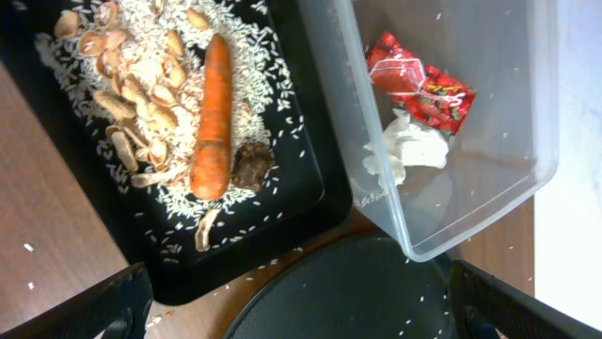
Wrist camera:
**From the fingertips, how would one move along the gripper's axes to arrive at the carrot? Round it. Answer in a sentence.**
My fingers reach the carrot once I move 0.07 meters left, 0.00 meters up and 0.16 meters forward.

